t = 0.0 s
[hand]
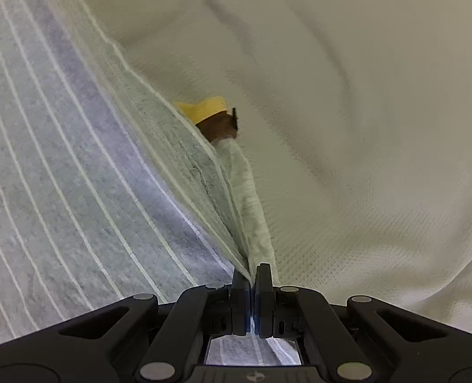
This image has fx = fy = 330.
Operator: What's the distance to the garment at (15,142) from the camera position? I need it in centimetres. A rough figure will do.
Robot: around 16 cm
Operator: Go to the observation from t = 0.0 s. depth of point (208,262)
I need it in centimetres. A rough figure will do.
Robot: around 15 cm
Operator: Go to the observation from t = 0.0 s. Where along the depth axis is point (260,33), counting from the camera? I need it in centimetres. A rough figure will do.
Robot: around 24 cm
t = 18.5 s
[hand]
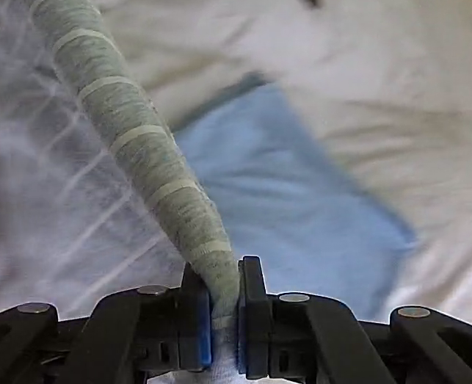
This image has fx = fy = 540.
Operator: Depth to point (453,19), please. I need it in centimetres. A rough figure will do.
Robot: around 100 cm
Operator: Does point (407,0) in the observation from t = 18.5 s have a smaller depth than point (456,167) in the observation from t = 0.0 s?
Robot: no
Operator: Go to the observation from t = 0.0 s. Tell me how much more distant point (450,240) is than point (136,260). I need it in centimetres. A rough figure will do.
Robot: around 5 cm
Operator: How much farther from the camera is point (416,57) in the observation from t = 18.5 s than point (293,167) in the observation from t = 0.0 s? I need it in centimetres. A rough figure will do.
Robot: 64 cm
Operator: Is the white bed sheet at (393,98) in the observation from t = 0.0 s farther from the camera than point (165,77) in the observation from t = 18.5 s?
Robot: no
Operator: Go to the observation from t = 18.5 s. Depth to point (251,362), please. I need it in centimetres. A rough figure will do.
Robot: around 10 cm
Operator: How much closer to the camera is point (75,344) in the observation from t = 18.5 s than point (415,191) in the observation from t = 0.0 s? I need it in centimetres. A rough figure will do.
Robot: 14 cm
